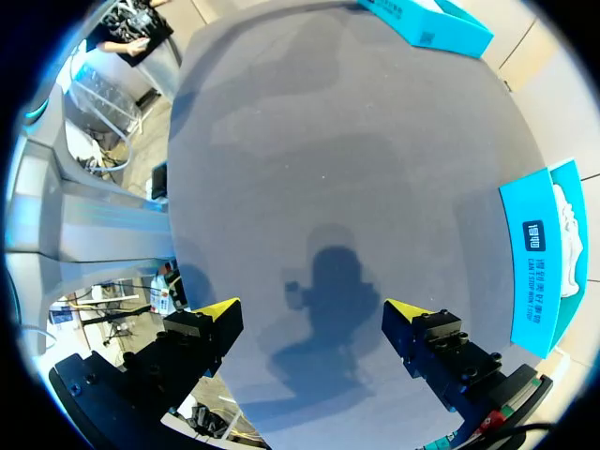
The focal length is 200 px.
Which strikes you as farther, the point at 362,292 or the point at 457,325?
the point at 362,292

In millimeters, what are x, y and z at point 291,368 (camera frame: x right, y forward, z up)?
(-38, 279, -239)

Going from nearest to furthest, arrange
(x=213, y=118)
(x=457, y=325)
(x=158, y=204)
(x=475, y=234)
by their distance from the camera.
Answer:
(x=457, y=325) < (x=475, y=234) < (x=213, y=118) < (x=158, y=204)

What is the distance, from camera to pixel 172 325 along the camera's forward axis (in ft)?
0.21

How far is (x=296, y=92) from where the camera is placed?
0.30m

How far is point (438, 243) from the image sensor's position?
0.874 ft

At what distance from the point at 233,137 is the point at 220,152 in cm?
3.6

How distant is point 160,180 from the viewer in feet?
2.55

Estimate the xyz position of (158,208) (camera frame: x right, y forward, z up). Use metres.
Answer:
(-0.603, 0.596, 0.086)

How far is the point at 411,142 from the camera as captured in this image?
0.914ft

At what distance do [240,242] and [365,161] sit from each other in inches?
9.16

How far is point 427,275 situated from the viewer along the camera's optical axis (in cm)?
26.6

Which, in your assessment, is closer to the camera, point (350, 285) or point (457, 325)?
point (457, 325)

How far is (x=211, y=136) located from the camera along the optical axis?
0.32 meters

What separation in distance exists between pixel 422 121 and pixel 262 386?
1.893 ft

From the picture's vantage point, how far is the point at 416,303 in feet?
0.87

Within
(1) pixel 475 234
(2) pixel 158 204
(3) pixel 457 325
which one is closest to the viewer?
(3) pixel 457 325

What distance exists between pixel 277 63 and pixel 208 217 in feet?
1.19

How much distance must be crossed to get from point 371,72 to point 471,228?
353 millimetres

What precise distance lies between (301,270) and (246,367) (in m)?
0.22

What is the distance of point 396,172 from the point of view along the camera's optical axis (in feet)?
0.92

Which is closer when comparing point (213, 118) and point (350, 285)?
point (350, 285)

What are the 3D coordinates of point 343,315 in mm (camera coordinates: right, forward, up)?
(46, 276, -128)
